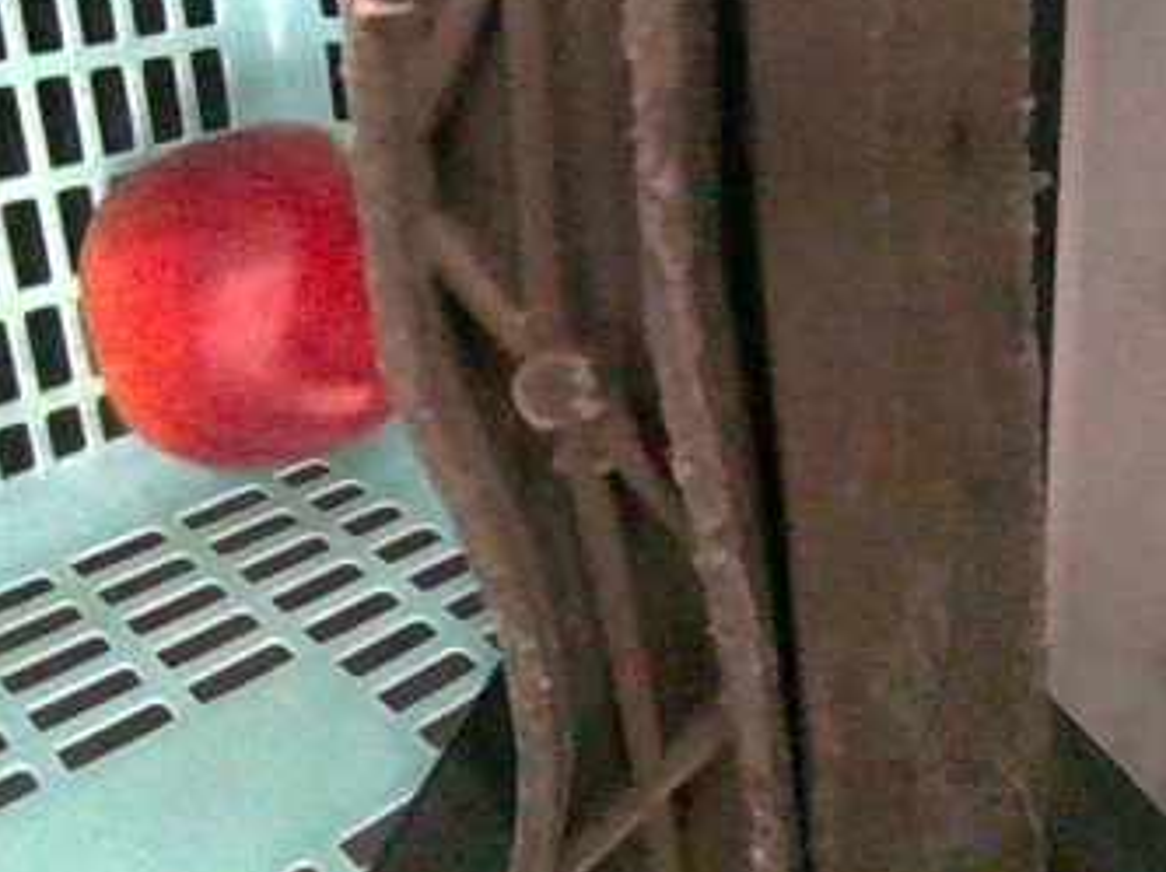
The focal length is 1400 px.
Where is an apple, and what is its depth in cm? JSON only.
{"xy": [236, 299], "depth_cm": 30.9}
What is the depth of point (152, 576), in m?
0.331
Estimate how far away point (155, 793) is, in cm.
27.0
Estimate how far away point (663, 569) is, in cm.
7.2
